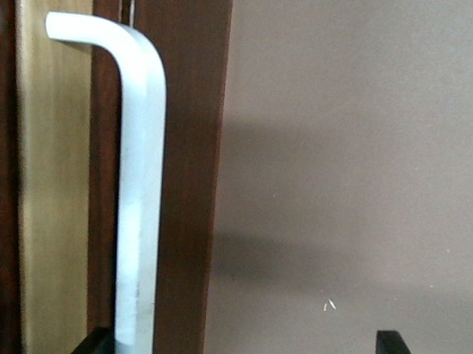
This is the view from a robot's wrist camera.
What up/down adjustment of the end effector, in its own frame, centers it on the white handle at (136,57)? Answer: Up 0.101 meters
Camera view: the white handle at (136,57) left or right of the gripper? Answer: Left
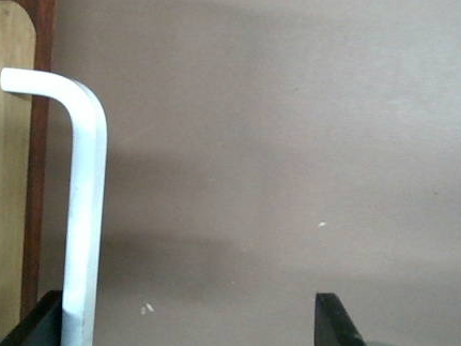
What up/down adjustment of the end effector, in its own frame, centers it on the white handle at (79,100)? Answer: Up 0.083 meters
Camera view: the white handle at (79,100) left or right of the gripper? Answer: Left
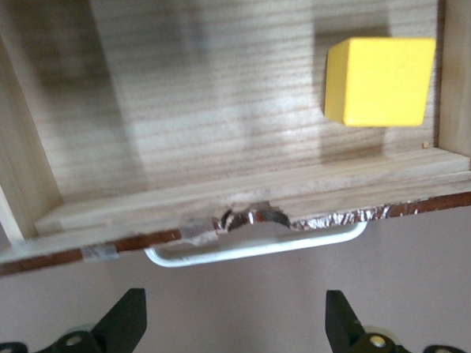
What up/down adjustment of the end effector, in its own frame, centers it on the white handle at (166,257)? Answer: Up 0.009 meters
Camera view: the block at (378,76) left or right of the gripper? Answer: Right
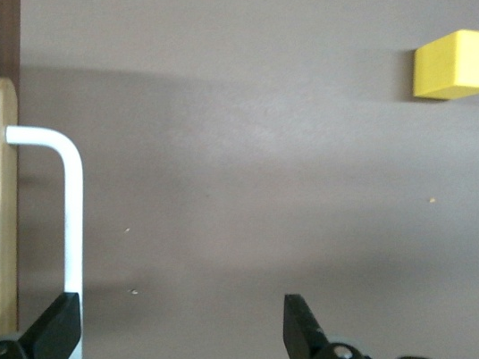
What up/down adjustment of the end effector, in its own frame, centers it on the block at (449,65)? Answer: Up 0.155 meters
Camera view: the block at (449,65) left or right of the gripper? Answer: Right
